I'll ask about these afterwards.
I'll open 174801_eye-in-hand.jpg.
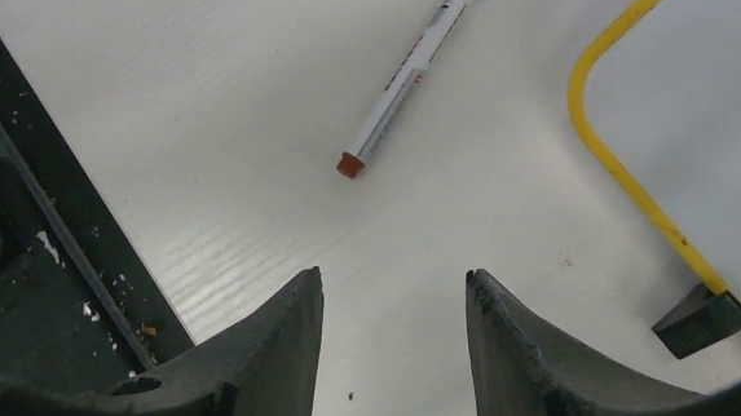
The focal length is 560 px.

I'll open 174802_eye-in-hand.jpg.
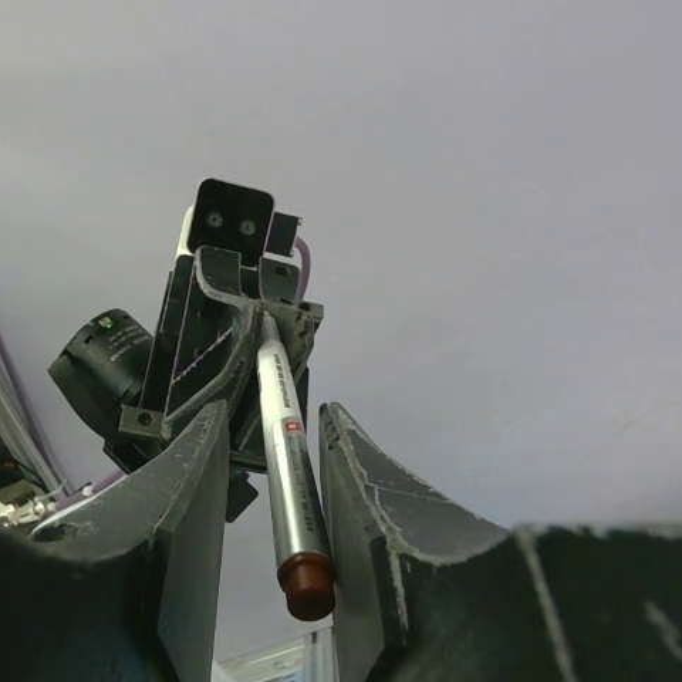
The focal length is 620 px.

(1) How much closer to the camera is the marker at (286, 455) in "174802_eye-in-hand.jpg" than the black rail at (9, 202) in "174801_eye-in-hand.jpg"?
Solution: 8.9 cm.
